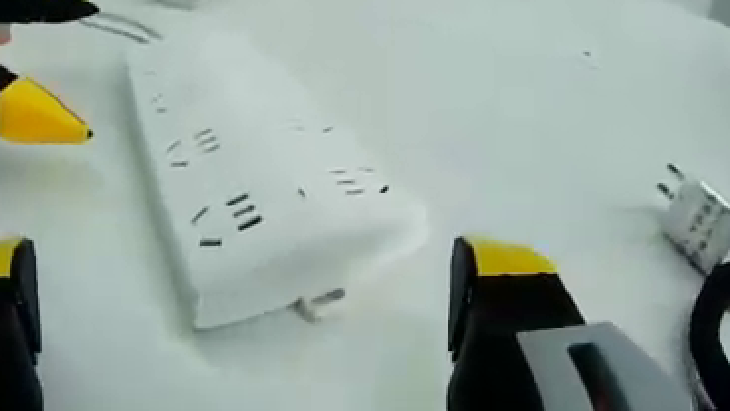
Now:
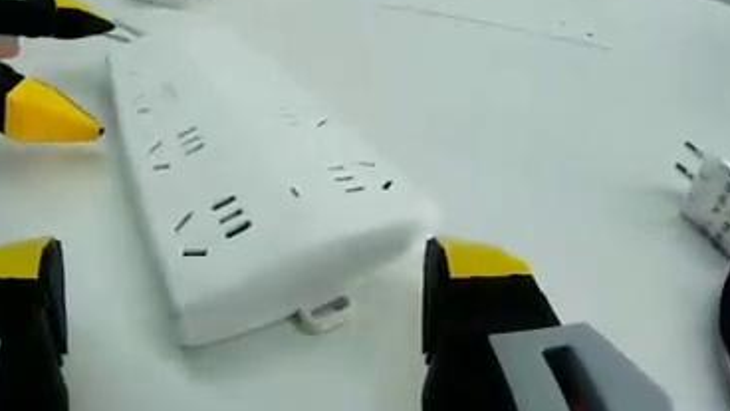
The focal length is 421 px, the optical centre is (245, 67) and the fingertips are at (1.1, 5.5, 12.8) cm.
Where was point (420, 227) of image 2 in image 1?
[414, 228]
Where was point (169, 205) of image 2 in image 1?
[187, 199]
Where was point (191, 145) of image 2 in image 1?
[207, 145]
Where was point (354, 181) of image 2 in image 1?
[354, 184]
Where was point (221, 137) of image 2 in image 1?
[234, 139]
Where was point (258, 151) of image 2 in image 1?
[269, 153]
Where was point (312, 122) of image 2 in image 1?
[318, 128]
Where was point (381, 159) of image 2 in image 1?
[380, 165]
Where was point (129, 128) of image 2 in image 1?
[148, 126]
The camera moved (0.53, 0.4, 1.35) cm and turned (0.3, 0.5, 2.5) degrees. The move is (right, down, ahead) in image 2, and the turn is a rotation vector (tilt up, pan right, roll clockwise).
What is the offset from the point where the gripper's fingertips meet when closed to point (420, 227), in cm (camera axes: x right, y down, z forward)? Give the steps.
In image 1: (414, 228)
Lens distortion: too large to triangulate
Estimated depth ~ 12.2 cm
Right of the camera ~ 5.7 cm
Down from the camera ~ 5.2 cm
From the fingertips = (right, down, depth) - fingertips = (5.7, 5.2, 12.2) - (1.1, 5.5, 12.8) = (4.6, -0.3, -0.6) cm
Between the fingers? maybe
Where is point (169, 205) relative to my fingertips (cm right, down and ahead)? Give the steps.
In image 1: (187, 199)
Lens distortion: small
Corrected for the turn = (187, 199) rotated by (-0.3, -0.5, -2.5) degrees = (189, 204)
Shift in x = 189 - 169 = 20 px
Pixels from centre = 189 - 245 = -56 px
Depth = (focal length * move right - pixels from centre * move ahead) / shift = (421 * 0.53 - (-56) * 1.35) / 20 = (223.13 - (-75.6)) / 20 = 298.73 / 20 = 14.9 cm
Right of the camera ~ -2.8 cm
Down from the camera ~ 5.2 cm
From the fingertips = (right, down, depth) - fingertips = (-2.8, 5.2, 14.9) - (1.1, 5.5, 12.8) = (-3.9, -0.3, 2.1) cm
Between the fingers? no
